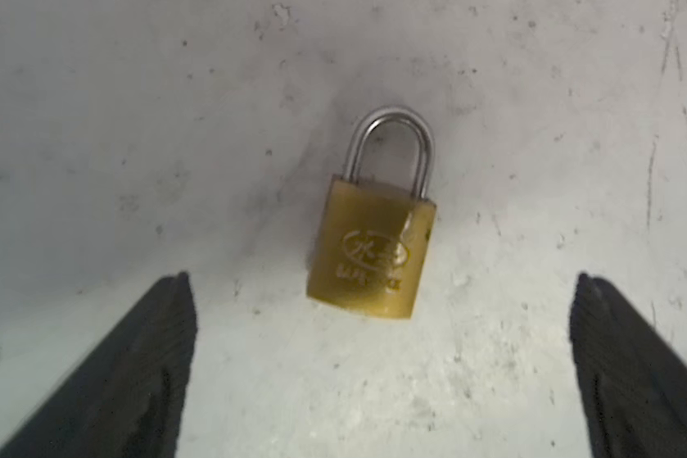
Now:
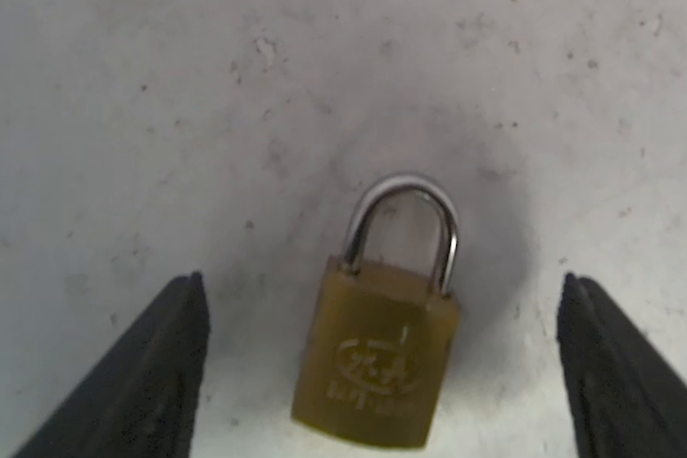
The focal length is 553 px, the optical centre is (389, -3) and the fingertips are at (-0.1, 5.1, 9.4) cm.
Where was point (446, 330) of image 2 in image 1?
[425, 224]
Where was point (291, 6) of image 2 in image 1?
out of view
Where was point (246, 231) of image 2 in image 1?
[266, 157]
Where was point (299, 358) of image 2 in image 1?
[310, 253]
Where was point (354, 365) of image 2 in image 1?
[356, 250]
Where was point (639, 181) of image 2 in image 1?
[568, 114]
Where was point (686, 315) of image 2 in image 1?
[606, 217]
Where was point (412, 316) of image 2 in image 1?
[400, 212]
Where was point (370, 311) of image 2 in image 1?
[367, 210]
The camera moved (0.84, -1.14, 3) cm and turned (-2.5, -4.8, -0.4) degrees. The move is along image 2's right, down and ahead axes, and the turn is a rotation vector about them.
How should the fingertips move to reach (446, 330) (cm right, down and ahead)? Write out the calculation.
Same point in image 1: (425, 224)
Lens distortion: small
Without the rotation = (425, 224) rotated by (2.5, 4.8, 0.4) degrees = (469, 199)
Disparity in y = 199 - 330 = -131 px
Pixels from centre = 199 - (-3) = 202 px
Depth = (focal length * move down - pixels from centre * move ahead) / disparity = (553 * (-1.14) - 202 * 3) / (-131) = (-630.42 - 606) / (-131) = -1236.42 / (-131) = 9.4 cm
Right of the camera ~ 1.0 cm
Down from the camera ~ 5.3 cm
Offset = (right, down, depth) - fingertips = (1.0, 5.3, 9.4) - (-0.1, 5.1, 9.4) = (1.1, 0.2, 0.0) cm
If I closed now, would that point be between the fingertips? yes
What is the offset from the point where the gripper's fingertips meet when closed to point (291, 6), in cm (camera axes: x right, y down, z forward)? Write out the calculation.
Same point in image 1: out of view, so can't triangulate
Estimated depth ~ 10.3 cm
Right of the camera = (x - centre x) * depth / focal length = (291 - 389) * 10.3 / 553 = -1.8 cm
Down from the camera = (y - centre y) * depth / focal length = (6 - (-3)) * 10.3 / 553 = 0.2 cm
Offset = (right, down, depth) - fingertips = (-1.8, 0.2, 10.3) - (-0.1, 5.1, 9.4) = (-1.7, -4.9, 0.9) cm
If I closed now, would that point be between the fingertips? no
